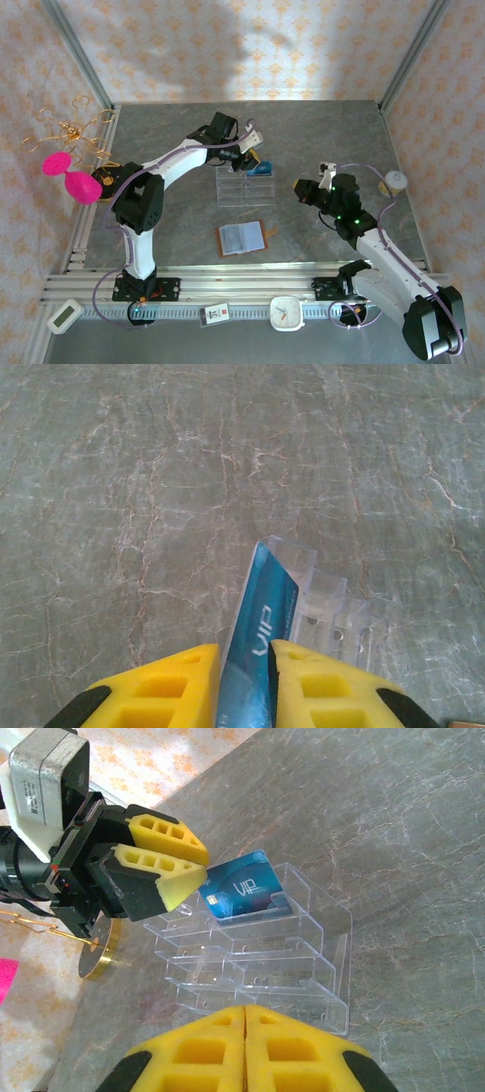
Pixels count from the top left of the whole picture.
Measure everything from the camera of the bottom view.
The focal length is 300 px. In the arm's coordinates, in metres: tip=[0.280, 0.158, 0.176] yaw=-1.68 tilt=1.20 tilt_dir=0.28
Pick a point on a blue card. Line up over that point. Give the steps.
Blue card: pixel (242, 890)
Going straight down, the gripper lands at: (420, 1060)
Gap right in the picture ≈ -0.064 m
Gap up in the picture ≈ 0.119 m
Picture right, in the arm's axes = (cos(yaw), sin(yaw)) = (cos(-1.68), sin(-1.68)) = (-0.109, -0.994)
Picture up, in the arm's axes = (-sin(yaw), cos(yaw)) = (0.994, -0.109)
Move = gap right · picture right + gap up · picture up = -0.064 · (-0.109, -0.994) + 0.119 · (0.994, -0.109) = (0.125, 0.051) m
Goal = tip + move = (0.280, 0.158) + (0.125, 0.051) = (0.405, 0.209) m
Distance to move = √(0.125² + 0.051²) = 0.135 m
Lined up before moving (within 0.02 m)? 0.135 ≥ 0.02, so no
